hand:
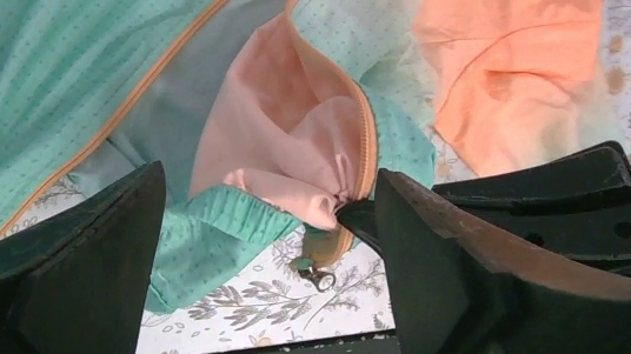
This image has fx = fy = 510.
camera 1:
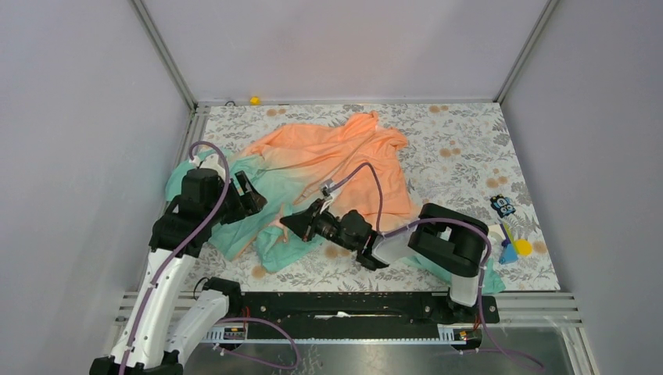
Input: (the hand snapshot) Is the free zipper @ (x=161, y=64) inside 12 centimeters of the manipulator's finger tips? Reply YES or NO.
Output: NO
